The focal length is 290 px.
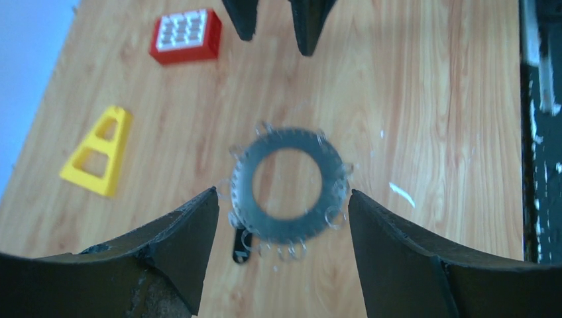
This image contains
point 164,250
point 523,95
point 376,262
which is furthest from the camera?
point 523,95

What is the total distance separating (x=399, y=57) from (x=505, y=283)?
0.353 m

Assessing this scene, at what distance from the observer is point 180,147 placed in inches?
15.53

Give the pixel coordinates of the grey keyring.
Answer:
[285, 224]

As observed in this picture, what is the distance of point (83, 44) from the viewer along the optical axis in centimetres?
50.5

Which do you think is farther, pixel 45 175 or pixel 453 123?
pixel 45 175

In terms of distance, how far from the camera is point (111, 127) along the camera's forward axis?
431 millimetres

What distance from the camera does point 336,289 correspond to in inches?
11.78

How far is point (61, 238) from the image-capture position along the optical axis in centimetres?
40.5

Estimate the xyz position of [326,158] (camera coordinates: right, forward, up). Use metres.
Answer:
(0.047, 0.338, 0.004)

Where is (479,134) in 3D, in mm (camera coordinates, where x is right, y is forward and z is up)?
(207, 304, 29)

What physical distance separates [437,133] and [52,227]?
0.535 meters

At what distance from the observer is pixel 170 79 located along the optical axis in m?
0.432

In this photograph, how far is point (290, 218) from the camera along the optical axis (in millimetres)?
331

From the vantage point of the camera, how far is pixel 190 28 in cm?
40.4

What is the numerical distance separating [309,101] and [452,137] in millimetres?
169

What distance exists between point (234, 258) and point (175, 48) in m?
0.297

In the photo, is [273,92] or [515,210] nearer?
[515,210]

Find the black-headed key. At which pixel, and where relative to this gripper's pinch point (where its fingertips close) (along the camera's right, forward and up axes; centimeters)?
[239,247], offset (-5.3, 18.7, -8.3)
